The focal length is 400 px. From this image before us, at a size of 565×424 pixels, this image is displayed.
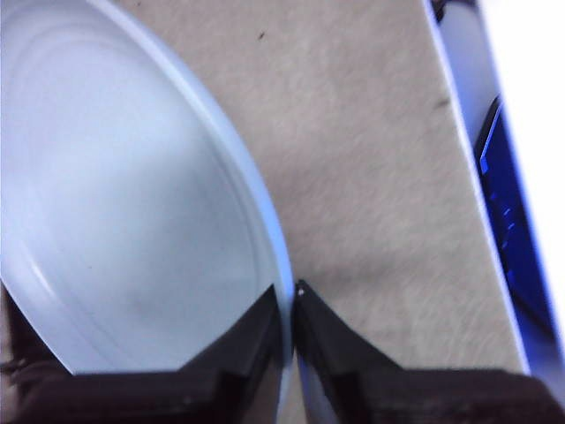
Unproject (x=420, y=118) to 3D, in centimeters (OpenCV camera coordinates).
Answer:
(9.4, -6.7, 28.7)

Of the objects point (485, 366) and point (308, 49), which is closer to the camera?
point (485, 366)

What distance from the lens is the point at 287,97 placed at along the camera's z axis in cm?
32.9

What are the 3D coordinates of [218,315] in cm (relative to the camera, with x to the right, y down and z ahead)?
(-2.7, 3.9, 15.3)

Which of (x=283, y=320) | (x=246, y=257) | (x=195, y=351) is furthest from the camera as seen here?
(x=195, y=351)

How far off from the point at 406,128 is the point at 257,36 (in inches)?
5.98

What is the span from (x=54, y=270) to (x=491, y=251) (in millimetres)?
260

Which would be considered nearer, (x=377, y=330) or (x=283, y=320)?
(x=283, y=320)

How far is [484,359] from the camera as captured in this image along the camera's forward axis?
26.9 cm

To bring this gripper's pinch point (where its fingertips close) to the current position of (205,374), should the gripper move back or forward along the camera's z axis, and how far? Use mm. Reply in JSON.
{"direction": "back", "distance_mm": 76}

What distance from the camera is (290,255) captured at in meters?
0.326

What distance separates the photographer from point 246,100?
345 mm

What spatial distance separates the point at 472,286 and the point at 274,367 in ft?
0.700

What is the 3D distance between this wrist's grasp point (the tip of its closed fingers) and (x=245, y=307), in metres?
0.020

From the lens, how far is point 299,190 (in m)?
0.324

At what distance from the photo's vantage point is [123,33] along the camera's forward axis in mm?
117

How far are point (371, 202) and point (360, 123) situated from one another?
6.1 centimetres

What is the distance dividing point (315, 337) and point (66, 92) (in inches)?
4.87

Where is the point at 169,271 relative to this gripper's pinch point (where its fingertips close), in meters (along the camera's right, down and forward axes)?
(-0.048, -0.003, 0.028)

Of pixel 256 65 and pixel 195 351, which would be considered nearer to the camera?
pixel 195 351

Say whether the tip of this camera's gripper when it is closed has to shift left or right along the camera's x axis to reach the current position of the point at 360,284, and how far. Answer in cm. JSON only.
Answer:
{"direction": "right", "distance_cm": 5.4}

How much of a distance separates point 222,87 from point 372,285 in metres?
0.213

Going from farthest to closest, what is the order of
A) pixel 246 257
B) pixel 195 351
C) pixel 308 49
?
pixel 308 49, pixel 195 351, pixel 246 257

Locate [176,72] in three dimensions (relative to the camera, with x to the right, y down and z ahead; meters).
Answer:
(-0.032, -0.039, 0.113)

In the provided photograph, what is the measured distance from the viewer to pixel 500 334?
265 millimetres

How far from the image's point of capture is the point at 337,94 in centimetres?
31.2

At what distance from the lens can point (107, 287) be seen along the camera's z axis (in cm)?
18.5
